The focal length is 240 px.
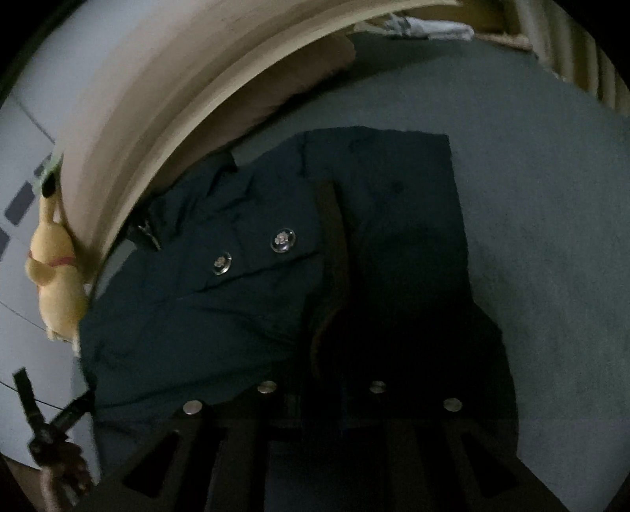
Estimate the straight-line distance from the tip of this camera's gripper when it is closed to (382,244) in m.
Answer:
0.065

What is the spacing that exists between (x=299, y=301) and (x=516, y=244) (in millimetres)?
137

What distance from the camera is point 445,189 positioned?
13.4 cm

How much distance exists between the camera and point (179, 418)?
2.37 inches

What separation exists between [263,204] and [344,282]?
3.89 inches

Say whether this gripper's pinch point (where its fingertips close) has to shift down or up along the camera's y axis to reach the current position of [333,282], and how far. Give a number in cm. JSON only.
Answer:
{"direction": "up", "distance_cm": 3.3}

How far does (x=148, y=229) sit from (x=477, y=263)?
31.2 centimetres

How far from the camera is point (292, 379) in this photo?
8.9cm

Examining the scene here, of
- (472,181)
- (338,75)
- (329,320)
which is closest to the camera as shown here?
(329,320)

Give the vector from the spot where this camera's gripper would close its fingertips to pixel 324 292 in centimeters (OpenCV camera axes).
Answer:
(0.3, -2.7, 0.3)

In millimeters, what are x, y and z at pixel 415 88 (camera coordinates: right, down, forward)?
(131, -248, 231)

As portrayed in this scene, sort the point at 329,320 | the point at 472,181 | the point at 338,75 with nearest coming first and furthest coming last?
the point at 329,320 < the point at 472,181 < the point at 338,75

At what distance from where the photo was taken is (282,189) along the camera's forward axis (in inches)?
7.00

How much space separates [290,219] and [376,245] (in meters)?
0.060

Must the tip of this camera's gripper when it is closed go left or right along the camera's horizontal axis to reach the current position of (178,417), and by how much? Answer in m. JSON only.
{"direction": "left", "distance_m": 0.047}

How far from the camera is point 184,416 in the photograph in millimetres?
62

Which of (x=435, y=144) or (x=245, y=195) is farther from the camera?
(x=245, y=195)

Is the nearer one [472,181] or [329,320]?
[329,320]

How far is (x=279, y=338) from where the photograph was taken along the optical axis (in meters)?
0.132

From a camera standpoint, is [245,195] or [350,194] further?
[245,195]

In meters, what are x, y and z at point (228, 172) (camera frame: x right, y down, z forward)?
(-0.101, -0.119, 0.248)

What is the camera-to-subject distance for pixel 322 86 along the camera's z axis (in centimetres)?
34.2

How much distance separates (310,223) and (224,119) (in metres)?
0.325

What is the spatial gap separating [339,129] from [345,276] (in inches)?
5.21

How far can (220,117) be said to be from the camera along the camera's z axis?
1.041 ft

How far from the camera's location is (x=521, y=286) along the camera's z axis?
0.099 m

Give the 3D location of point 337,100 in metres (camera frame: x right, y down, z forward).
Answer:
(0.029, -0.255, 0.285)
